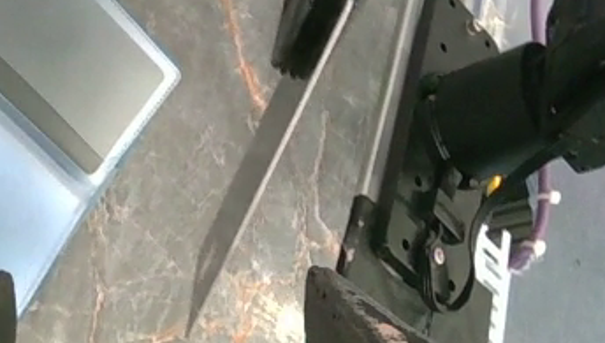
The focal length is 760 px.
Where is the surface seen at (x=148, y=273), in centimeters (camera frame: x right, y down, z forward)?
(-5.8, 3.8, 28.0)

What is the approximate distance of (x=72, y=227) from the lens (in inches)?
9.60

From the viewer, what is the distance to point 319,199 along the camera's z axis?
36.5 cm

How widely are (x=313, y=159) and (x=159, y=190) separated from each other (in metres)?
0.098

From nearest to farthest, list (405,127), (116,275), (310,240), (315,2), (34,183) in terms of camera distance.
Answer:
(315,2) → (34,183) → (116,275) → (310,240) → (405,127)

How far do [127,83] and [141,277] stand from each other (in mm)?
72

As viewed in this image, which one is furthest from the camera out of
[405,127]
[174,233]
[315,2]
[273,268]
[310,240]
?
[405,127]

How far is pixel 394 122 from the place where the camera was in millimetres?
428

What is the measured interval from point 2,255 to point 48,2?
0.093 m

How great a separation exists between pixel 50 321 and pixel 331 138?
184 mm

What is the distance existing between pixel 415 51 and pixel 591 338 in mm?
226

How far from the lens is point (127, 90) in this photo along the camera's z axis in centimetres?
27.5

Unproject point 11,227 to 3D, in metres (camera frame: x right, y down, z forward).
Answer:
(-0.091, 0.018, 0.227)

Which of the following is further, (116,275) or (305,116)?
(305,116)

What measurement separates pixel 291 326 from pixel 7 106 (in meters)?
0.156

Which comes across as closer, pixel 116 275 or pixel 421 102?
pixel 116 275

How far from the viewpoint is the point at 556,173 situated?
1.826ft

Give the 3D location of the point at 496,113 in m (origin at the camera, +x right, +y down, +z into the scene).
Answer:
(0.094, -0.029, 0.403)

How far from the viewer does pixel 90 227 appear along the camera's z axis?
0.872ft

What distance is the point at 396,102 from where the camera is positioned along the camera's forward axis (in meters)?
0.437

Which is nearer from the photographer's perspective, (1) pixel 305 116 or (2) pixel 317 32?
(2) pixel 317 32

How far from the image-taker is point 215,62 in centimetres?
33.7

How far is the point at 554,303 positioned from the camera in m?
0.505
